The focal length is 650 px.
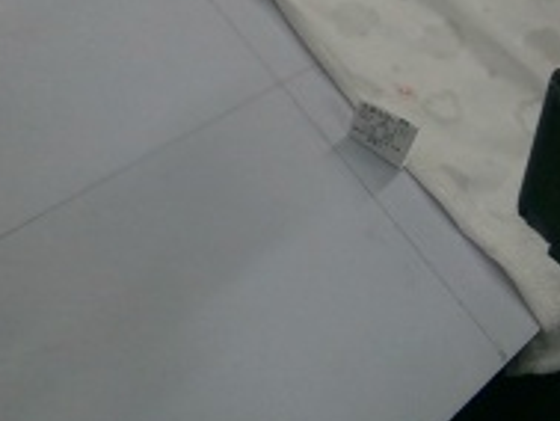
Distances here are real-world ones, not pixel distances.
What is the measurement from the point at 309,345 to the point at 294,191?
0.046m

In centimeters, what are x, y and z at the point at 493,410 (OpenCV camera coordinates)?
(5.8, 5.5, 19.7)

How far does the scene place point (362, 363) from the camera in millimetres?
186

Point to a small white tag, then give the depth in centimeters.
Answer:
(383, 128), 20.3 centimeters

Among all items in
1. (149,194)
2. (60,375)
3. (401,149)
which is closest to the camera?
(60,375)

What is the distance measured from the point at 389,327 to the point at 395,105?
0.075m

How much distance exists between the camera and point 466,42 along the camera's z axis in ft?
0.804

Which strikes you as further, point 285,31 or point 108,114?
point 285,31

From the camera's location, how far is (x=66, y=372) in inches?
6.21

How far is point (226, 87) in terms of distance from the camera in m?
0.207

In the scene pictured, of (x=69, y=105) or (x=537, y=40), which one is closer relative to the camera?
(x=69, y=105)

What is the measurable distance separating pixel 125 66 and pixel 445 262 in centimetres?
11.6

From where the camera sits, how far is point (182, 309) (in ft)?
0.571

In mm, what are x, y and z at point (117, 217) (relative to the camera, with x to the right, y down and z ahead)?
(-46, 2, 178)

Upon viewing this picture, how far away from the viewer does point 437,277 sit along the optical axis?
0.205 metres

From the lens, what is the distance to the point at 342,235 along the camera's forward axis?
200 mm

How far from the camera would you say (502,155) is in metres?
0.229

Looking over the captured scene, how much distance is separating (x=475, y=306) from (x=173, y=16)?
13.2 centimetres
